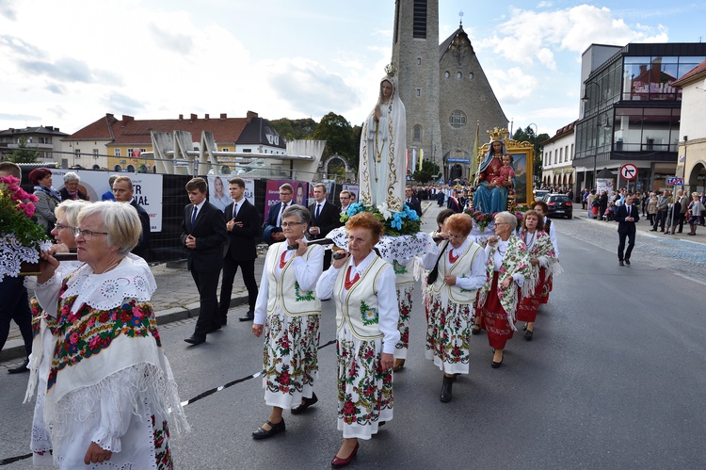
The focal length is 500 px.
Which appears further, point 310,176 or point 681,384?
point 310,176

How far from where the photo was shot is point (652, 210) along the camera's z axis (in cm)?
2588

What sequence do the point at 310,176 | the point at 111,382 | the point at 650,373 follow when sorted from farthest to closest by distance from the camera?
the point at 310,176, the point at 650,373, the point at 111,382

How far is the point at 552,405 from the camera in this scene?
184 inches

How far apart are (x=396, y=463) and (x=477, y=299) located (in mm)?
2870

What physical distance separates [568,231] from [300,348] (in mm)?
22531

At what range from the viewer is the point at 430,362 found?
19.0ft

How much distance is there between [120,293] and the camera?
7.61ft

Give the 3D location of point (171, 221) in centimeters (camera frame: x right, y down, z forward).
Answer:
(-385, -28, 1057)

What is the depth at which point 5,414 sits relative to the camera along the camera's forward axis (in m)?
4.17

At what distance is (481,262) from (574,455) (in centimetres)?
185

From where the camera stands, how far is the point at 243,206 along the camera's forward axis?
23.1 ft

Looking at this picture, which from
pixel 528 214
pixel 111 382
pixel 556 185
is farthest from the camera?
pixel 556 185

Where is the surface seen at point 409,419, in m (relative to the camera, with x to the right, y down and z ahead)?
(0.49, 1.61, 4.34)

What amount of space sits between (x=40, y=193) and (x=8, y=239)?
4215 mm

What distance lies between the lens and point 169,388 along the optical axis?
2.53 m

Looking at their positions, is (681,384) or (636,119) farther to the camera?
(636,119)

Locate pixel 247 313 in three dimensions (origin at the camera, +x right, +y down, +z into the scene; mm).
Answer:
(-1658, 1223, 7781)

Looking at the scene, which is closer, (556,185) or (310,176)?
(310,176)

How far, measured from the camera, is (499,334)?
5.76 m

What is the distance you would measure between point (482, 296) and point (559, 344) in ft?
4.97

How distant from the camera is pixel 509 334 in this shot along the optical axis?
582 cm

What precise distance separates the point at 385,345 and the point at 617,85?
44280 mm
